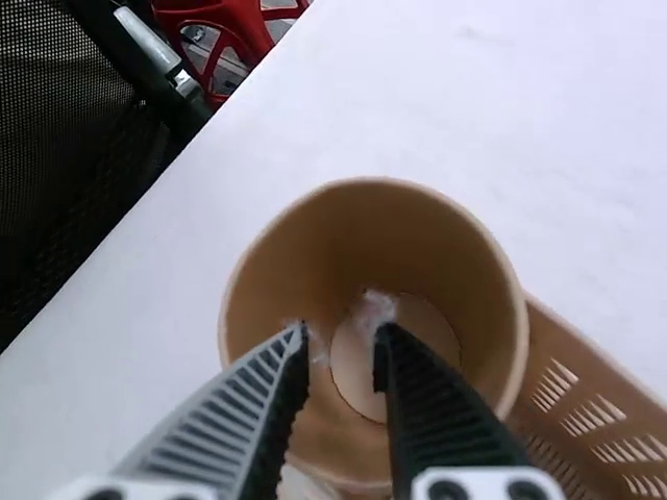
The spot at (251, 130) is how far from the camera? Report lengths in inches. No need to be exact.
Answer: Estimated at 16 in.
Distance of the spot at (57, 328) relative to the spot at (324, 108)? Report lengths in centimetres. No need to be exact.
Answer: 28 cm or so.
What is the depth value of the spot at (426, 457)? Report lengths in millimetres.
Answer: About 85 mm.
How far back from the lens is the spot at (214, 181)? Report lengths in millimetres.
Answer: 394 mm or so.
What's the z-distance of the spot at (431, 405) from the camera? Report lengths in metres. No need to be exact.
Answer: Maybe 0.10 m.
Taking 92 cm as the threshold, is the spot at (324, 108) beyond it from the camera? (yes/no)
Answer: no
